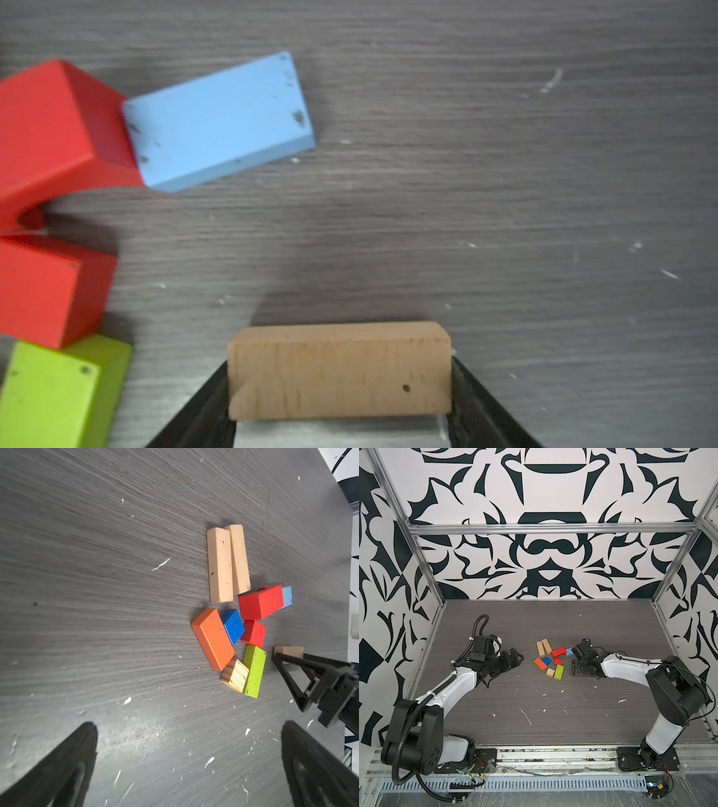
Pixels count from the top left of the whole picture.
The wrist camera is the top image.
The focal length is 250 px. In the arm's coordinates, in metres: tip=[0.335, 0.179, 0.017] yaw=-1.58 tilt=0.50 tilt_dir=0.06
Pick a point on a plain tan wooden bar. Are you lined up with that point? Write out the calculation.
Plain tan wooden bar: at (337, 365)
Where the gripper would land: (344, 367)
Offset right in the image ≈ -0.001 m
Offset up in the image ≈ 0.008 m
Image right, in the arm's axes = (cos(yaw), sin(yaw)) = (cos(-1.58), sin(-1.58)) = (-0.009, -1.000)
Image up, in the arm's axes = (-sin(yaw), cos(yaw)) = (1.000, -0.009)
Move = offset right * image right + offset up * image up = -0.001 * (-0.009, -1.000) + 0.008 * (1.000, -0.009) = (0.008, 0.001) m
Goal = tip + move = (0.335, 0.179) + (0.008, 0.001) = (0.343, 0.180) m
Length of the move = sqrt(0.008^2 + 0.001^2) = 0.008 m
Lined up (within 0.02 m)? 0.008 < 0.02, so yes
